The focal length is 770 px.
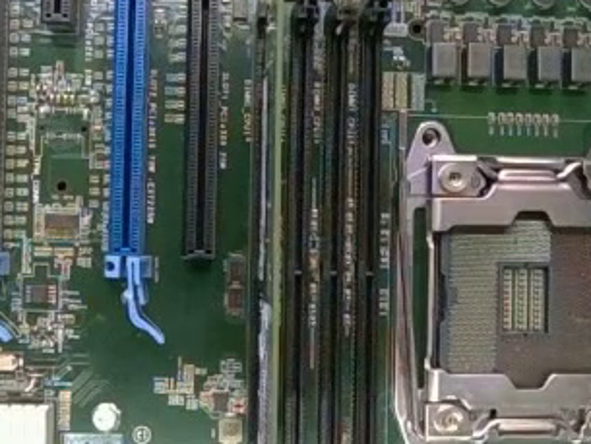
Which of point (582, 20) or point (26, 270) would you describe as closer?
point (26, 270)

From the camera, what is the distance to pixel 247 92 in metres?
0.224

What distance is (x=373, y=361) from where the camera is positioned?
0.222 meters

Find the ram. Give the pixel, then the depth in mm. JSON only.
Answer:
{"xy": [268, 237], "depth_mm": 222}

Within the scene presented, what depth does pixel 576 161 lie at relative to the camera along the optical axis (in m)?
0.230

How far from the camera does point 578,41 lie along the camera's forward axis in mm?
236

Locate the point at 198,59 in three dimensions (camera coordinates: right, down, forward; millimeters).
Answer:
(-28, -47, 220)

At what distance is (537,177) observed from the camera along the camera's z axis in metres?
0.226

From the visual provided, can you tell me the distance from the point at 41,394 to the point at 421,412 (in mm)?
109

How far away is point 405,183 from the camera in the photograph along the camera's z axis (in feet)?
0.731

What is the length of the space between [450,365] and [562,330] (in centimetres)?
3.6

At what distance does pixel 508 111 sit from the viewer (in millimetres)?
233

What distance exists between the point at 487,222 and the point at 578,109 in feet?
0.156

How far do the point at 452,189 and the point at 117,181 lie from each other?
0.313 ft

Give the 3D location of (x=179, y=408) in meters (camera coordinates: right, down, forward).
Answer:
(-0.034, 0.054, 0.217)

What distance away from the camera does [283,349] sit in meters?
0.220
